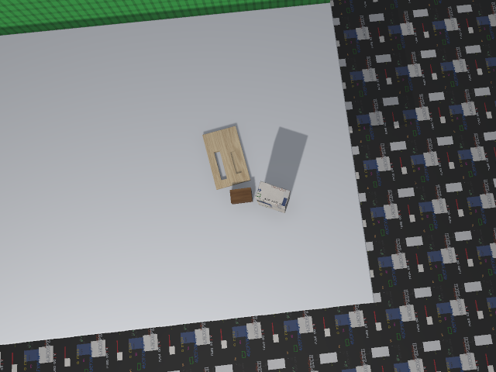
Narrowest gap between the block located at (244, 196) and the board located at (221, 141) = 1.3cm
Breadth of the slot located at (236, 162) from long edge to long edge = 1.3cm
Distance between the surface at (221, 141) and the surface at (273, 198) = 21.5cm
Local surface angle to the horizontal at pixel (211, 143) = 0 degrees
